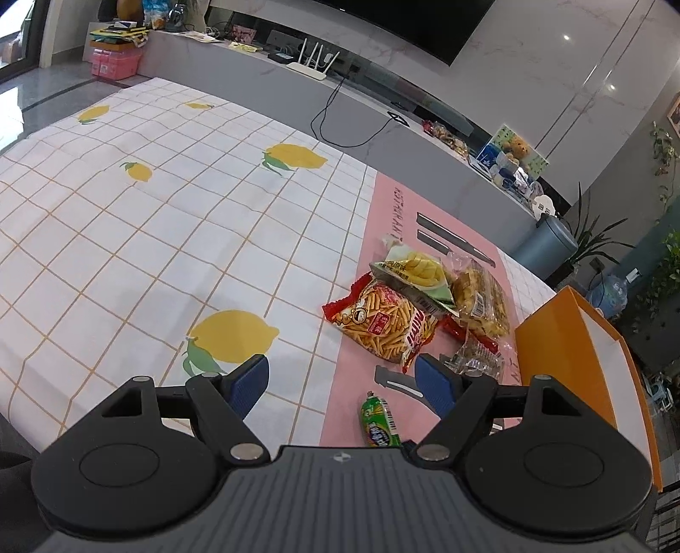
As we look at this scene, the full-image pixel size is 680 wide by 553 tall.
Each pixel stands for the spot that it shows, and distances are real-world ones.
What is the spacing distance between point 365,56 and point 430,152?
0.614 meters

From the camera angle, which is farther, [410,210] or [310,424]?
[410,210]

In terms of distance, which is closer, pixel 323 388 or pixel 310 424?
pixel 310 424

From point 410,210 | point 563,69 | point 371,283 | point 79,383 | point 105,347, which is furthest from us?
point 563,69

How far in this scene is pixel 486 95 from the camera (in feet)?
4.254

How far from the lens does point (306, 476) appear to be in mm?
54

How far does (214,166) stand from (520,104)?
1.641m

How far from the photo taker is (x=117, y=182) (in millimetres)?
260

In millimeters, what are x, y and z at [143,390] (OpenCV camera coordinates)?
(-58, 31, 76)

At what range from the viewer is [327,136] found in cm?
138.9

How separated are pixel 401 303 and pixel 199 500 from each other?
249 millimetres

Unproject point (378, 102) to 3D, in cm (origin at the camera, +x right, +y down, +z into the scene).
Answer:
(18.5, -90.0, 138.2)

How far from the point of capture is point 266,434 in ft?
0.628

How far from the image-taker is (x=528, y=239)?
4.779 ft

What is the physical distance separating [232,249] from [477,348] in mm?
257

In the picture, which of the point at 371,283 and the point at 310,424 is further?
the point at 371,283

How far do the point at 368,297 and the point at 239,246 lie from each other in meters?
0.127

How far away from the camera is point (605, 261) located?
1.737 m

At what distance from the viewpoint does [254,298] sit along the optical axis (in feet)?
0.843

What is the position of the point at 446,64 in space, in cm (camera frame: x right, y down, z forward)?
(51.9, -109.3, 123.7)

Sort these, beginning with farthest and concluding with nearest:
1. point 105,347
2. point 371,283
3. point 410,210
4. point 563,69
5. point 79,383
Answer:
1. point 563,69
2. point 410,210
3. point 371,283
4. point 105,347
5. point 79,383

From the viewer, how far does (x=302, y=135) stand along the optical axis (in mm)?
502

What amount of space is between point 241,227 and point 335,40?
1.521 metres
